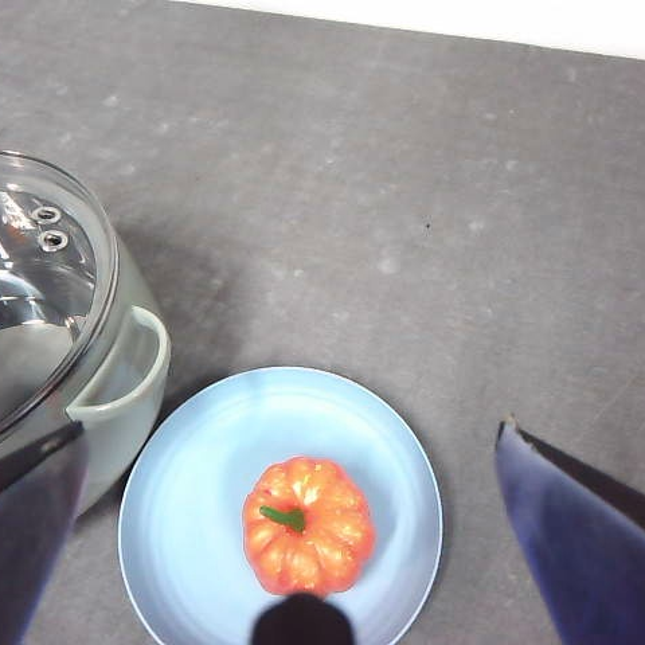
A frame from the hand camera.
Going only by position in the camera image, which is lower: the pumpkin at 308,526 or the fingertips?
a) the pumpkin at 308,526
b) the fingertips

a

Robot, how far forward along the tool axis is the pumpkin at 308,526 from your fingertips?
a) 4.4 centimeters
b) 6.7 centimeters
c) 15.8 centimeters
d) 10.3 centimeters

c

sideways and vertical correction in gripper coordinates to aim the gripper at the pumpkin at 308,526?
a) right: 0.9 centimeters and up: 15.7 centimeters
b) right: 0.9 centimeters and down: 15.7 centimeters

b

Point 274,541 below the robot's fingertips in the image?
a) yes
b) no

a

